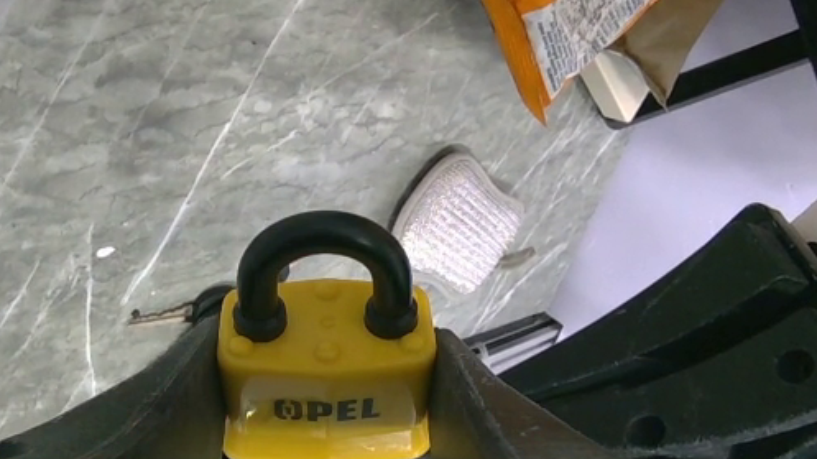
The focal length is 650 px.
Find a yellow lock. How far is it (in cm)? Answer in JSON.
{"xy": [324, 362], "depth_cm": 12.5}
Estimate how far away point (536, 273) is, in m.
0.634
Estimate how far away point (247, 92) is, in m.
0.296
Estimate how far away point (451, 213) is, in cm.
43.7
